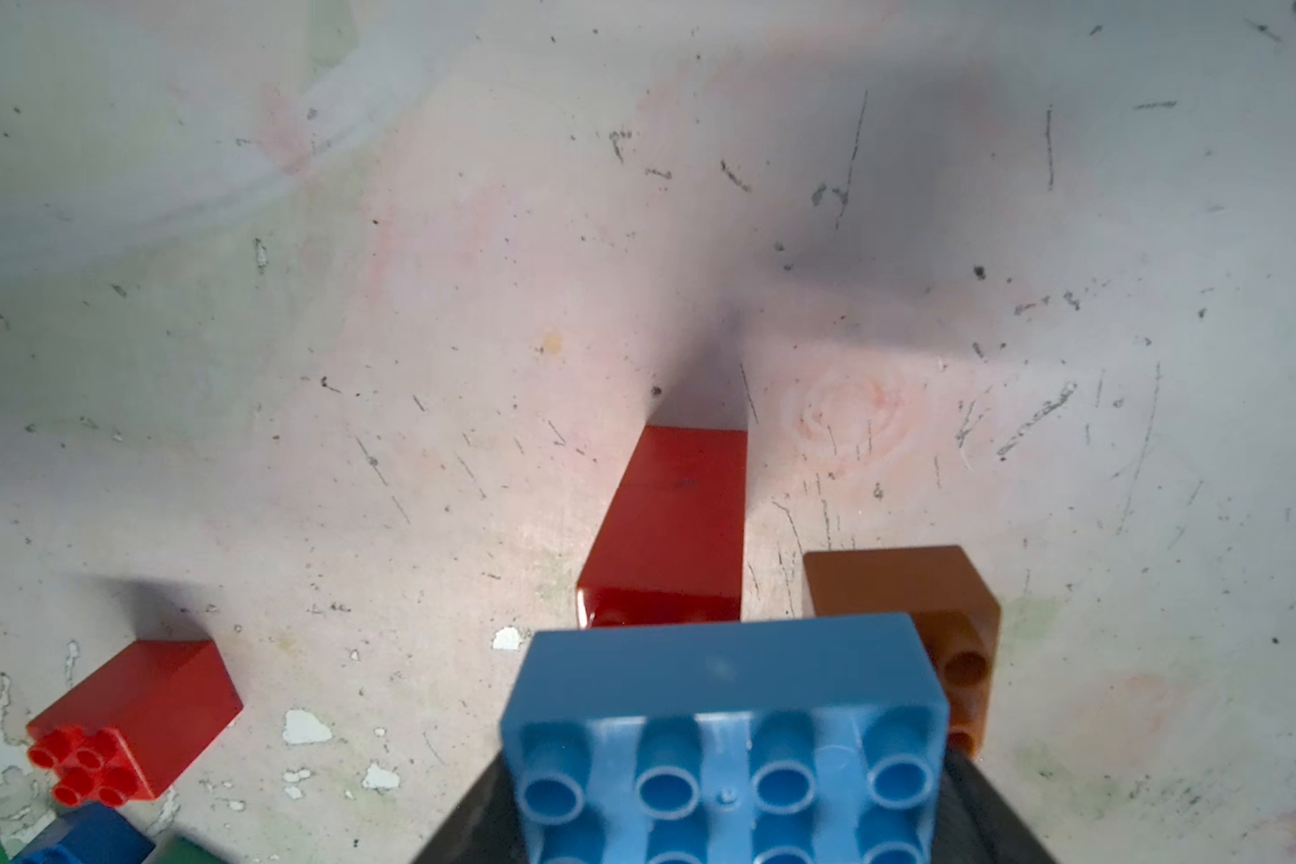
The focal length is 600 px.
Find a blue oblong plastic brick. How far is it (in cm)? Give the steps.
Pixel: (779, 728)
Edges: (508, 762), (942, 750)
Apparent span = √((942 − 508)² + (762 − 750)²) = 434 px
True span ≈ 5.9 cm
Depth = focal length × true span ÷ apparent span = 600 × 5.9 ÷ 434 = 8.2 cm
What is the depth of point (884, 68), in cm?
14.9
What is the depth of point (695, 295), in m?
0.172
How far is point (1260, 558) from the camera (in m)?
0.190
